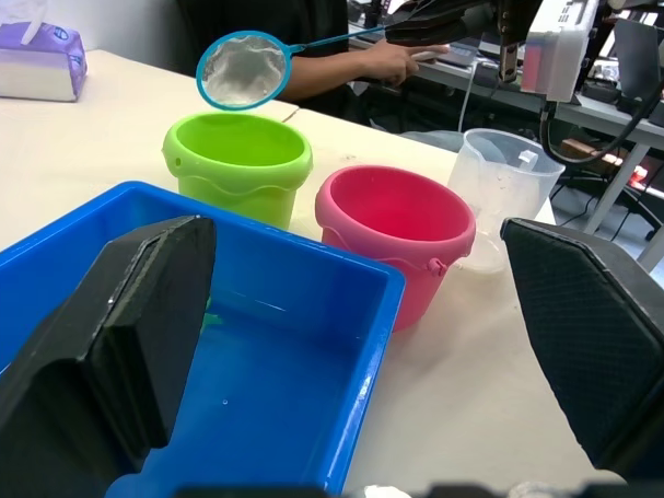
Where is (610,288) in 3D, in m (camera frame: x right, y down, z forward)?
(0.042, 0.006, 0.064)

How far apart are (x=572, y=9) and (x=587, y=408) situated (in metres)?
0.213

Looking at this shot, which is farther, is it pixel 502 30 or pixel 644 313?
pixel 502 30

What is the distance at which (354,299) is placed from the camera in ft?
0.828

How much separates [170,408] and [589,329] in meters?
0.068

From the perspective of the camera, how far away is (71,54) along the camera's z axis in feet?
1.861

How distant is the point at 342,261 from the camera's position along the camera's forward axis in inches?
9.60

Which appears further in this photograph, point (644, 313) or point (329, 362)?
point (329, 362)

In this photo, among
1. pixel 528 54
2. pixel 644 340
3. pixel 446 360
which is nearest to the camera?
pixel 644 340

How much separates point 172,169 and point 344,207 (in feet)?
0.423

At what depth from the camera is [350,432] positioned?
163 millimetres

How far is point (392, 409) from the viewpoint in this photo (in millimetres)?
256

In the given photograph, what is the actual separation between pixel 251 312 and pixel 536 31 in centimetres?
22.4

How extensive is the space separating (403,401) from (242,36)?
0.285 meters

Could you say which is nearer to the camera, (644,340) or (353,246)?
(644,340)

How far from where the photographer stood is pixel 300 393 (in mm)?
240

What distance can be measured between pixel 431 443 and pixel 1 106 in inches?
24.46

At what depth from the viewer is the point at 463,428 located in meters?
0.255

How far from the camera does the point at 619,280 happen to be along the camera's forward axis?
2.52 inches

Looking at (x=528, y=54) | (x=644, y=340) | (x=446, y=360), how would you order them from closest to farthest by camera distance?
(x=644, y=340), (x=528, y=54), (x=446, y=360)

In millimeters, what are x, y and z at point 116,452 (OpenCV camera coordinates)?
(-32, 30, 63)

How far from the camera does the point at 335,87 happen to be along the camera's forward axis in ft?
2.970

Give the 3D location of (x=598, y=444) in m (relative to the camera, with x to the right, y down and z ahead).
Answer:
(0.042, 0.031, 0.067)
